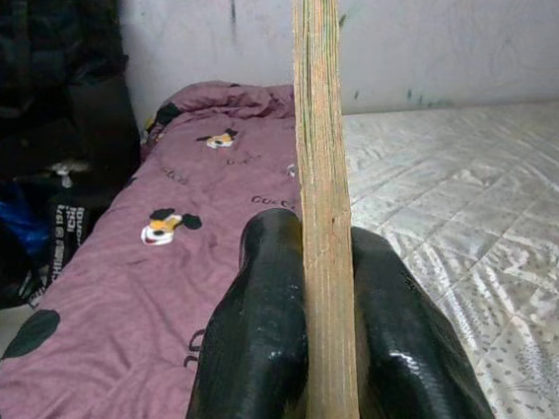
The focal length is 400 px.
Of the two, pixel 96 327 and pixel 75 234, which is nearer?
pixel 96 327

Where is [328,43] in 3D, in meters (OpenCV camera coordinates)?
(0.011, -0.036, 0.087)

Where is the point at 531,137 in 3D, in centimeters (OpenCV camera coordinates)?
(71.7, -20.5, 111.8)

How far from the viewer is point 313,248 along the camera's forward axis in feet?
0.233

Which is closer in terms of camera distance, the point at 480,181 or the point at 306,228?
the point at 306,228

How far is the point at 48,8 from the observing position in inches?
37.00

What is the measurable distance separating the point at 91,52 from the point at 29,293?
77.5 centimetres

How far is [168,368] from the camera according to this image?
1.540 feet

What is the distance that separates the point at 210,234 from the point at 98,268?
20.8cm

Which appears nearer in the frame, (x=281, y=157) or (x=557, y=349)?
(x=557, y=349)

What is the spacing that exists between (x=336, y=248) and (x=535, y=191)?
0.954 m

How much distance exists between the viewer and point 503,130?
1180 mm

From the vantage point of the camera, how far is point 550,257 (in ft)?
2.174

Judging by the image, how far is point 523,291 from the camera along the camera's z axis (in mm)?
602

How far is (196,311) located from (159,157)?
645 millimetres

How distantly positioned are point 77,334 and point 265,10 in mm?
1116

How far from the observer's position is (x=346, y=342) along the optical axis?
0.210 ft

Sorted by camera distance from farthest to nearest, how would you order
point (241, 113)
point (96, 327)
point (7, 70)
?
point (241, 113) → point (7, 70) → point (96, 327)

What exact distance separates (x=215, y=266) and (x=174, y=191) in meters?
0.332

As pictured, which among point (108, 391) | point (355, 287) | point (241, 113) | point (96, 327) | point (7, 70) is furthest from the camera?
point (241, 113)

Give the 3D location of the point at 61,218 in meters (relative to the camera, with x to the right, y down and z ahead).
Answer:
(-0.621, 0.025, 1.153)

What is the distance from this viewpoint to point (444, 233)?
0.751m

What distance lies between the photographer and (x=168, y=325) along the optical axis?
57.0 cm
